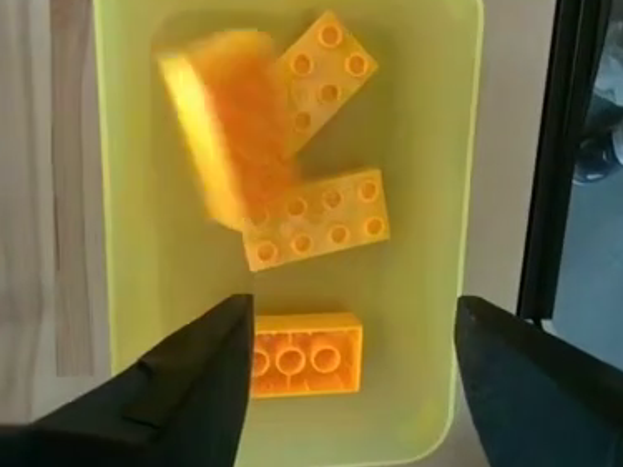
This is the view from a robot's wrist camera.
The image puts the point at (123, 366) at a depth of 25.7 centimetres.
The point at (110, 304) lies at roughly 24.5 centimetres from the camera.
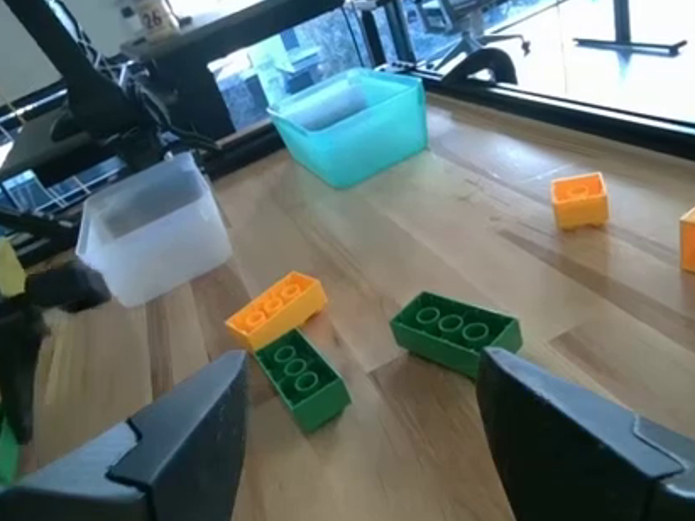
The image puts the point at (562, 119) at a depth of 51.9 centimetres.
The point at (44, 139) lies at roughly 101.1 centimetres from the camera.
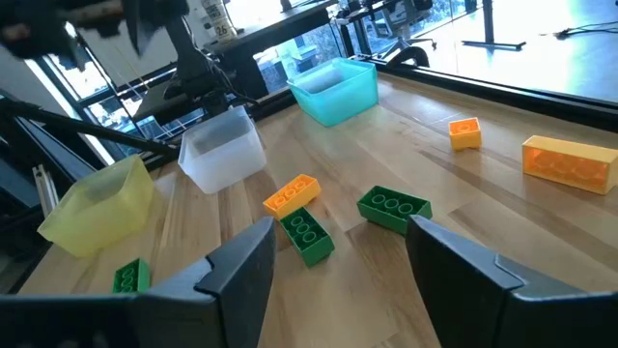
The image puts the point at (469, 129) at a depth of 35.4 centimetres.
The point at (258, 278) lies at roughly 8.3 centimetres from the camera.
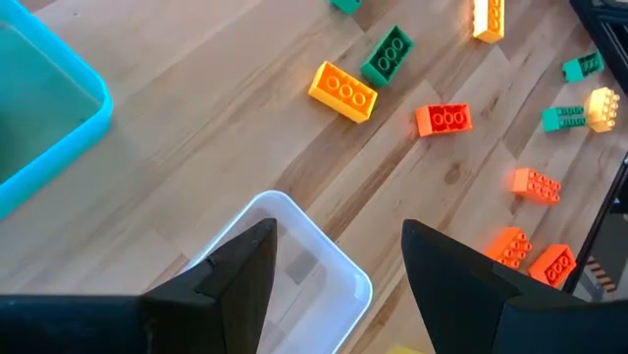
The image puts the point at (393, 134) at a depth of 36.7 centimetres.
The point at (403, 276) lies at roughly 35.6 centimetres from the camera.
